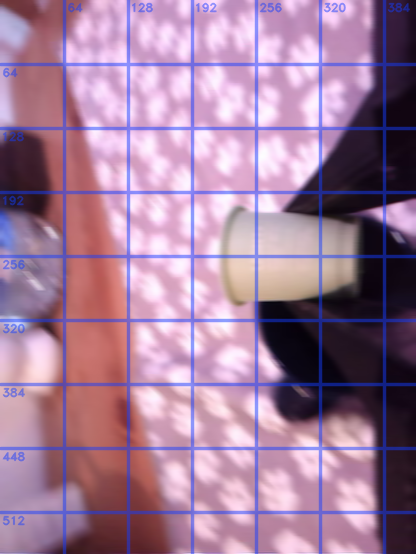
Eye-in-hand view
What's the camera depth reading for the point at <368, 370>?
It's 3.2 inches away.
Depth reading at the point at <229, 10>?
13.9 inches.
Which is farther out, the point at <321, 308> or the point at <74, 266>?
Probably the point at <74, 266>.
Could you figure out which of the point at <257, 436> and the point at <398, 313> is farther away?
The point at <257, 436>, I'd say.
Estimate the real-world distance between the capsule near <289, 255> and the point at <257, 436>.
9.3 inches or so.
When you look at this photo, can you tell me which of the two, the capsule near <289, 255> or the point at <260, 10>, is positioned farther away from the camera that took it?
The point at <260, 10> is more distant.
